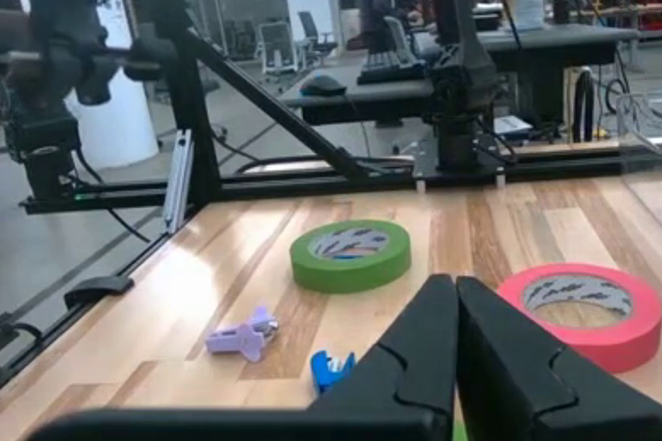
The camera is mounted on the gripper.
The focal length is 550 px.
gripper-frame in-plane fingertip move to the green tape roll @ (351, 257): left 60 millimetres, down 176 millimetres
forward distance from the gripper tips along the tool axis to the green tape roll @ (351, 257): 374 millimetres
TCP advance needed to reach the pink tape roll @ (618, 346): 208 millimetres
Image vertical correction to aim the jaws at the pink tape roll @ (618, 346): down
